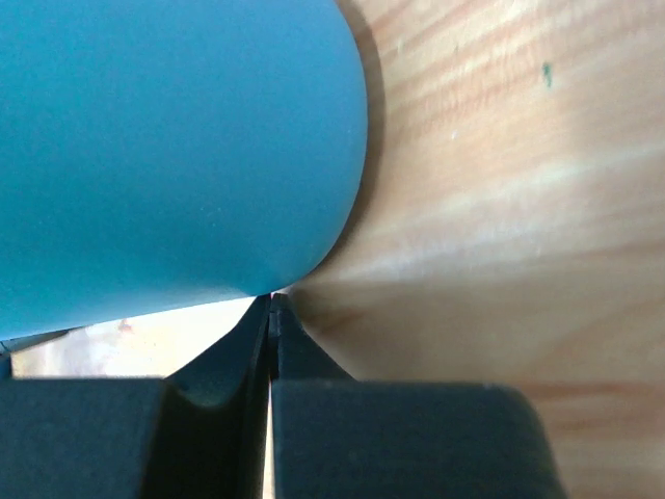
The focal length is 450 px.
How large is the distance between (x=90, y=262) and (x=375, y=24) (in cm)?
9.0

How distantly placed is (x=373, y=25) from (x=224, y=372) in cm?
9.3

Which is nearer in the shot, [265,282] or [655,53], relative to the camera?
[655,53]

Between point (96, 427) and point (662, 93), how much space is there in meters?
0.09

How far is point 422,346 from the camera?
4.56 inches

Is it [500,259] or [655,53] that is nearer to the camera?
[655,53]

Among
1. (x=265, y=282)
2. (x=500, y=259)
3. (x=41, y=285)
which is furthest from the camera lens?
(x=265, y=282)

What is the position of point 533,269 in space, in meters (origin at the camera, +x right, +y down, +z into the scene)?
(0.041, 0.004, 0.095)

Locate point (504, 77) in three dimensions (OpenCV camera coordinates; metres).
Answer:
(0.035, -0.036, 0.095)

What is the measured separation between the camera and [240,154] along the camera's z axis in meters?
0.09

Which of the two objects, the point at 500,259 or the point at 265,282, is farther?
the point at 265,282

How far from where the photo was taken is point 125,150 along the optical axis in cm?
7.0

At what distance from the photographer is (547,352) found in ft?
0.31

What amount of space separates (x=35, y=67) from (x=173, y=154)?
0.02 m

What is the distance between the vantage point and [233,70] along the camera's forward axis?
0.08m

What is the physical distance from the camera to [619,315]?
86 mm

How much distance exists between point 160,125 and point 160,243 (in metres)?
0.02

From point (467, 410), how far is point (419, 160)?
0.279ft

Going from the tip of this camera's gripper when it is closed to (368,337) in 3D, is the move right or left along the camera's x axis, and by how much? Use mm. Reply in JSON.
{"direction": "right", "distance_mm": 29}

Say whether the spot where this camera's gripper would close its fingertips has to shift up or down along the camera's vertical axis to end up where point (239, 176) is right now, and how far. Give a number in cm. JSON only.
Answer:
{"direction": "up", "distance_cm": 3.3}

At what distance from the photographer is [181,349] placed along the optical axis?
21.1cm

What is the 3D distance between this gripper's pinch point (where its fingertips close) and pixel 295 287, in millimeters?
9

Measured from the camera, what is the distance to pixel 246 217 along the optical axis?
96 millimetres

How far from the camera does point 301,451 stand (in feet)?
0.10

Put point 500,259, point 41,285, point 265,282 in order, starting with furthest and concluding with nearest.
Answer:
point 265,282 > point 500,259 > point 41,285

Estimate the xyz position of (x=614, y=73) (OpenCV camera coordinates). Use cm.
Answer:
(4.9, -3.1, 8.2)

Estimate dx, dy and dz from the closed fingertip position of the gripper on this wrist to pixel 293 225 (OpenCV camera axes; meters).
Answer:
(0.009, -0.025, -0.039)
